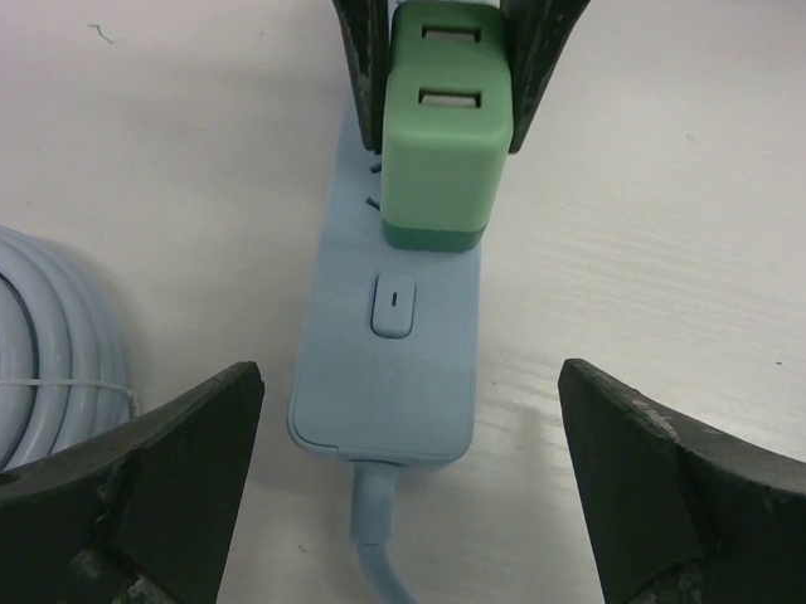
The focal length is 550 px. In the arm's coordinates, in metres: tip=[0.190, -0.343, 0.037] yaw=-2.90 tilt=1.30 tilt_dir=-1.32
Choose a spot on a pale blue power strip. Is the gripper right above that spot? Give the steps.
Pale blue power strip: pixel (384, 380)
Going straight down, the gripper lands at: (410, 371)
Error right in the picture ~ -0.006 m
Error up in the picture ~ -0.007 m
Picture right, in the arm's axes = (cos(yaw), sin(yaw)) = (cos(-2.90), sin(-2.90)) = (-0.971, -0.239)
Picture up, in the arm's axes = (-sin(yaw), cos(yaw)) = (0.239, -0.971)
Move = error right * picture right + error up * picture up = -0.006 * (-0.971, -0.239) + (-0.007) * (0.239, -0.971) = (0.004, 0.008) m
Goal = tip + move = (0.190, -0.343) + (0.004, 0.008) = (0.194, -0.335) m
Length of the move = sqrt(0.004**2 + 0.008**2) = 0.009 m
Lined up (within 0.02 m)? 0.009 < 0.02, so yes
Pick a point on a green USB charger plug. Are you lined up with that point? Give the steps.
Green USB charger plug: pixel (447, 107)
Going straight down, the gripper lands at: (410, 371)
Error right in the picture ~ 0.012 m
Error up in the picture ~ 0.035 m
Picture right, in the arm's axes = (cos(yaw), sin(yaw)) = (cos(-2.90), sin(-2.90)) = (-0.971, -0.239)
Picture up, in the arm's axes = (-sin(yaw), cos(yaw)) = (0.239, -0.971)
Move = error right * picture right + error up * picture up = 0.012 * (-0.971, -0.239) + 0.035 * (0.239, -0.971) = (-0.003, -0.037) m
Goal = tip + move = (0.190, -0.343) + (-0.003, -0.037) = (0.187, -0.380) m
Length of the move = sqrt((-0.003)**2 + (-0.037)**2) = 0.037 m
Lined up (within 0.02 m)? 0.037 >= 0.02, so no
